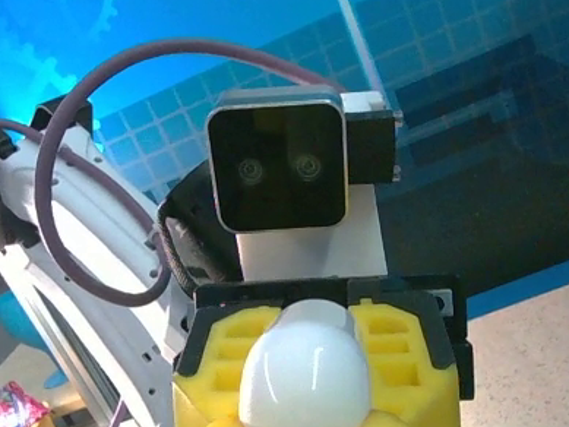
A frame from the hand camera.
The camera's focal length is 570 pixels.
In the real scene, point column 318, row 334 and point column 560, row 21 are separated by 71.8 centimetres, point to point.
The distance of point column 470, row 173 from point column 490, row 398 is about 29.5 centimetres.
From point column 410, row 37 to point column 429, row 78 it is 5.4 centimetres.
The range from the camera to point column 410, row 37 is 69.1 centimetres.
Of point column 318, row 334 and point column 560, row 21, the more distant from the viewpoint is point column 560, row 21.
